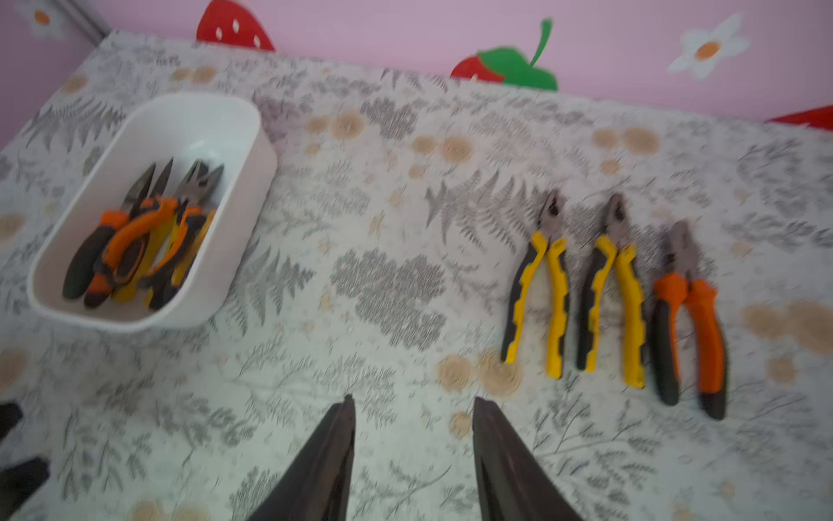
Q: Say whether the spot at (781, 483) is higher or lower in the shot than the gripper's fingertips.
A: In the shot, the spot at (781, 483) appears lower than the gripper's fingertips.
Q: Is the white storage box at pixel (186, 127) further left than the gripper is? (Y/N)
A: Y
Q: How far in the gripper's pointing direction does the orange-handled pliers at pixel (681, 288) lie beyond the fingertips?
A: The along-axis distance from the fingertips to the orange-handled pliers at pixel (681, 288) works out to 0.162 m.
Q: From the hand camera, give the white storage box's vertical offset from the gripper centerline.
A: In the gripper frame, the vertical correction needed to align with the white storage box is 0.059 m up.
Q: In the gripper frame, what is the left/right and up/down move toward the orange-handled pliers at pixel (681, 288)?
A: The sideways and vertical offset from the gripper's axis to the orange-handled pliers at pixel (681, 288) is 0.243 m to the right and 0.055 m down.
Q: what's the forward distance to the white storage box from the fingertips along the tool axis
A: Depth-wise, along the approach, the white storage box lies in front of the fingers by 0.321 m.
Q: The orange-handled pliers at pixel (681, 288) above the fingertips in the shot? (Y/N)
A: Y.
